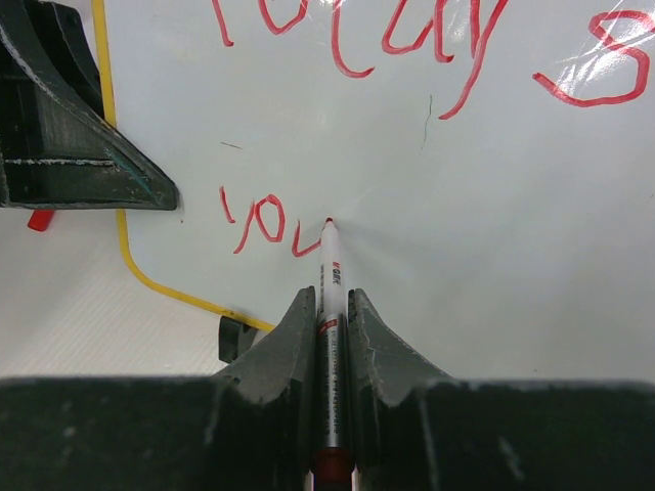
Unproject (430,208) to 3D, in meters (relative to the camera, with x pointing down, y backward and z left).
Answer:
(-0.016, -0.193, -0.045)

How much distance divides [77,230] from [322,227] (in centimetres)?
20.2

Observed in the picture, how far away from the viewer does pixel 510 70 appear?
159mm

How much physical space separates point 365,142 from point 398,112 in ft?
0.063

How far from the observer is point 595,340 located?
0.195m

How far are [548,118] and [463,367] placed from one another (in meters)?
0.129

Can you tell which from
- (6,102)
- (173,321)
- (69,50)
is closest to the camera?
(6,102)

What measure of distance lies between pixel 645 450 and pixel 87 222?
13.71 inches

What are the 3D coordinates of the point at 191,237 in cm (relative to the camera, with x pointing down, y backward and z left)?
(-0.4, -24.6, 7.5)

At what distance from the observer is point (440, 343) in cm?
22.4

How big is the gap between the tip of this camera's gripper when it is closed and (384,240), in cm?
6.7

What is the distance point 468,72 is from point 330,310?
10.4 centimetres

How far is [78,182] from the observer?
22.7cm

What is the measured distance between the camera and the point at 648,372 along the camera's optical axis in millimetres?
194

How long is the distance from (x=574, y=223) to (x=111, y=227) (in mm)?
289

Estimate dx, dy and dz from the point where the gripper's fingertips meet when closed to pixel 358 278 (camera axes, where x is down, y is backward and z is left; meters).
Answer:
(-0.001, -0.074, -0.014)

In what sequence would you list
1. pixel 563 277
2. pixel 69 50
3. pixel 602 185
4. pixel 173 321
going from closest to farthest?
pixel 602 185 < pixel 563 277 < pixel 69 50 < pixel 173 321

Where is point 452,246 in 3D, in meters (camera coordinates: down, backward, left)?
(0.000, -0.198, -0.057)

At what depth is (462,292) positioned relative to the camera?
0.678ft

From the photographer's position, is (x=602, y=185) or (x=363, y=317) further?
(x=602, y=185)

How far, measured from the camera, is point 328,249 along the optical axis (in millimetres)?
179

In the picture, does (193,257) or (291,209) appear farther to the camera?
(193,257)

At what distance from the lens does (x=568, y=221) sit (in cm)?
17.6

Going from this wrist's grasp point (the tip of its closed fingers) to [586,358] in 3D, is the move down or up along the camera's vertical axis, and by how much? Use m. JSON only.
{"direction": "down", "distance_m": 0.035}

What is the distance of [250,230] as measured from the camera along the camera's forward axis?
0.760 feet

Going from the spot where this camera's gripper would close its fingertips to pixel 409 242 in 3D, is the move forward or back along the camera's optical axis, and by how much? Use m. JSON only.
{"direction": "forward", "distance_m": 0.055}
